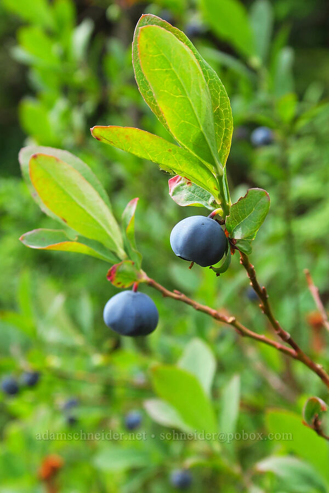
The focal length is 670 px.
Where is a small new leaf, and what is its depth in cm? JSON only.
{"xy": [130, 231], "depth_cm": 11.5}
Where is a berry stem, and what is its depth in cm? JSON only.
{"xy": [221, 318], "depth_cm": 11.0}
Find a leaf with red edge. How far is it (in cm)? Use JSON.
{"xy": [209, 79], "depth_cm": 9.7}
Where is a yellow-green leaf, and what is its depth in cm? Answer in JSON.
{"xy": [74, 201], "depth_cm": 11.2}
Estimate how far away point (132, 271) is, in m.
0.113
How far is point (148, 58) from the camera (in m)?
0.093
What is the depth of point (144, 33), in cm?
9.2
